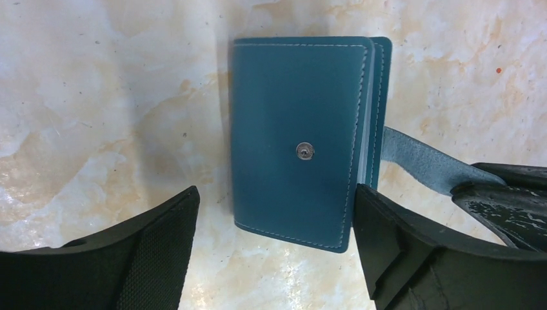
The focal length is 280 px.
the card holder at (310,81) horizontal side vs hand: right
axial distance tip to the card holder at (310,81): 26 mm
